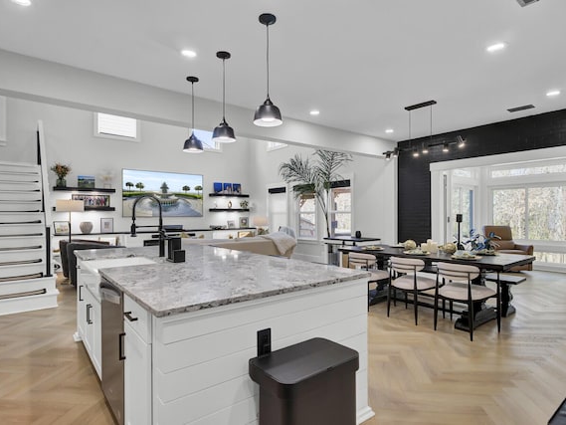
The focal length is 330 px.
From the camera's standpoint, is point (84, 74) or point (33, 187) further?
point (33, 187)

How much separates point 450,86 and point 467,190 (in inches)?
201

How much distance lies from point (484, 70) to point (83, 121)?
817 cm

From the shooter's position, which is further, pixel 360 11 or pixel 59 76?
pixel 59 76

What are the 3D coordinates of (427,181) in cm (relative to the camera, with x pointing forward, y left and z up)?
(650, -285, 61)

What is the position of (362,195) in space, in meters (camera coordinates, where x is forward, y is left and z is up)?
(7.72, -1.86, 0.39)

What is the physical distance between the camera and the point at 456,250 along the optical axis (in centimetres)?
430

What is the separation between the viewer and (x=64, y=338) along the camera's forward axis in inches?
137

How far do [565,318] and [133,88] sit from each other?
5814mm

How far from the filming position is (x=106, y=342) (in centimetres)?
212

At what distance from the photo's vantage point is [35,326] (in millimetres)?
3852

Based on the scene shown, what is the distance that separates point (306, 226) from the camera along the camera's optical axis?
30.0 ft

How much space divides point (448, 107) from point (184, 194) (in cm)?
701

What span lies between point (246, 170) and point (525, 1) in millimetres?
8822

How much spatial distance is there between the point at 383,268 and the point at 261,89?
123 inches

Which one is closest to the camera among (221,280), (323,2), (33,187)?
(221,280)

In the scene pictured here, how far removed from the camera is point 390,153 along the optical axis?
18.7 ft

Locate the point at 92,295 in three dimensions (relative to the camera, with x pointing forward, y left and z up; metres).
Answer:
(2.58, 1.44, -0.62)

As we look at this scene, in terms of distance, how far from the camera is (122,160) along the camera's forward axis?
8.55 m

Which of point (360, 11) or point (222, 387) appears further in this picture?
point (360, 11)

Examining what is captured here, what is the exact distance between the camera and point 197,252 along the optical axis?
131 inches

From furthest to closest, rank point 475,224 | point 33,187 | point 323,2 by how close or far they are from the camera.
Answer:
point 475,224 → point 33,187 → point 323,2

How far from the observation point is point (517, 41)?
2938 mm
